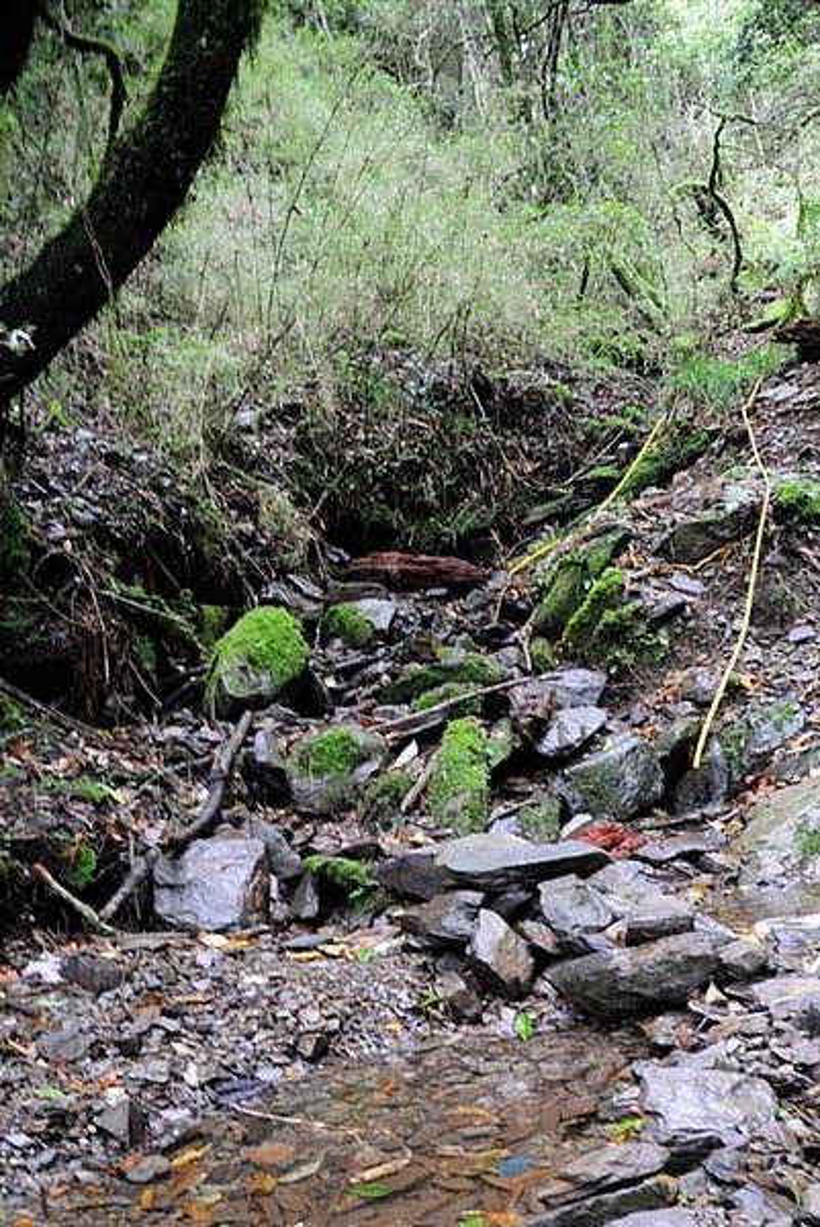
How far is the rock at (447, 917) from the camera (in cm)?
373.9
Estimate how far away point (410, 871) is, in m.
4.08
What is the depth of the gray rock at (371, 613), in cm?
684.4
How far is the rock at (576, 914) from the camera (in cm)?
361.3
